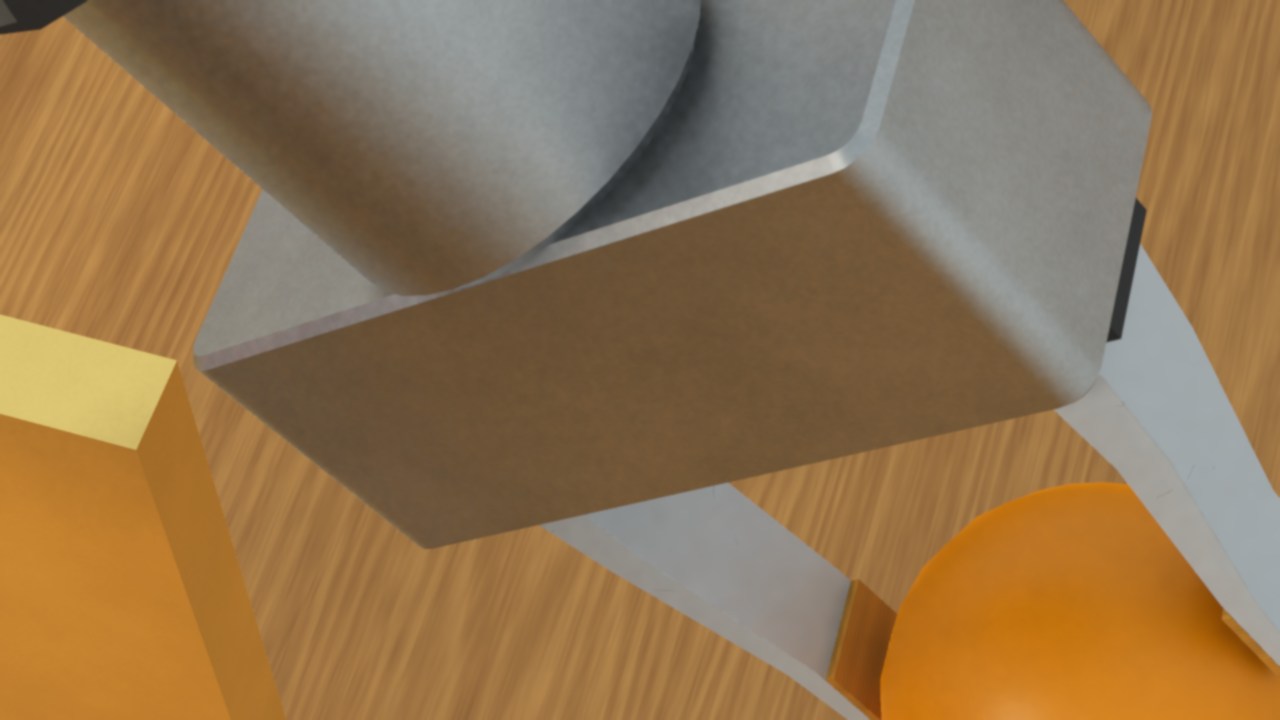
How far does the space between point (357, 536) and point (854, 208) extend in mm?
1309

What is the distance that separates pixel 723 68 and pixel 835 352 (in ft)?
0.134

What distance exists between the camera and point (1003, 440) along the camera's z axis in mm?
1642

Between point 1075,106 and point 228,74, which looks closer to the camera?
point 228,74

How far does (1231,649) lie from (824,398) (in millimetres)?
101

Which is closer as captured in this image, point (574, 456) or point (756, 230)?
point (756, 230)

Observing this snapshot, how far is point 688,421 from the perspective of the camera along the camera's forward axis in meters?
0.371

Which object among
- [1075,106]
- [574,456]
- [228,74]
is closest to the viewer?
[228,74]

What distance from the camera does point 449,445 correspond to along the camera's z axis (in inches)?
15.54

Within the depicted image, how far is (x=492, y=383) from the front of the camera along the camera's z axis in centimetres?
37.7

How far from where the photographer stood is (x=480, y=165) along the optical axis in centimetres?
33.5

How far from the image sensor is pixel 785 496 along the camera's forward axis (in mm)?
1622

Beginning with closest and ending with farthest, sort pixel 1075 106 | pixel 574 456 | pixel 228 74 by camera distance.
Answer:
pixel 228 74 < pixel 1075 106 < pixel 574 456

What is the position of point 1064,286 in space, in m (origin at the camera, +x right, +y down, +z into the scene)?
(0.056, -0.010, 0.341)

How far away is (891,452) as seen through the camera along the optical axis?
1.638 meters

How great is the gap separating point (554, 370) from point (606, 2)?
0.059m

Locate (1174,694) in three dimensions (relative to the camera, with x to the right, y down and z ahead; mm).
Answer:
(85, 53, 414)

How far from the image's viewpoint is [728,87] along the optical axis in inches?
13.46

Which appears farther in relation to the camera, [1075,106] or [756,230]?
[1075,106]

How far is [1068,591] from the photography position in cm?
42.2

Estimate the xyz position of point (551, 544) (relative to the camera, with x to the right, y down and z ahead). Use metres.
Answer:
(-0.055, 0.114, 1.605)

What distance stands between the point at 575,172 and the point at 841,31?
3.9 cm
